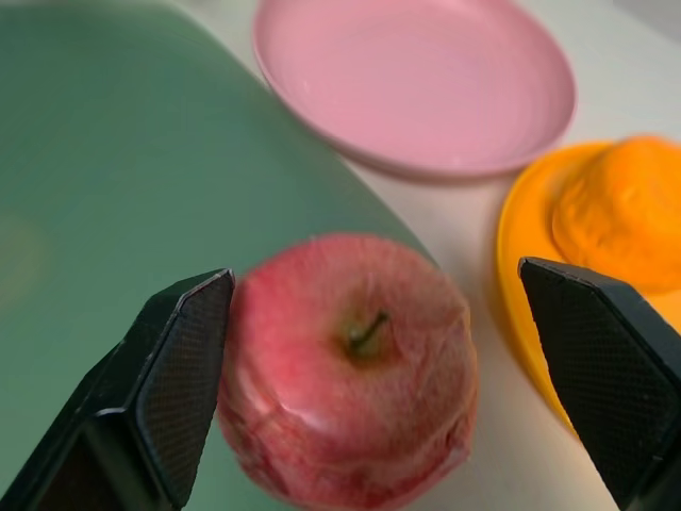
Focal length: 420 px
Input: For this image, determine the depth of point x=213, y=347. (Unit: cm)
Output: 8.7
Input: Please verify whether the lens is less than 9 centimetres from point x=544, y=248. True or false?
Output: False.
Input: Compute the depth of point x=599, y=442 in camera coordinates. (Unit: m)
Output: 0.073
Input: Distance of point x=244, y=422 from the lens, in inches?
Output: 3.5
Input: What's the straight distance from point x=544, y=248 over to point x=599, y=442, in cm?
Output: 14.2
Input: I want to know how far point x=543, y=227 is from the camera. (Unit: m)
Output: 0.206
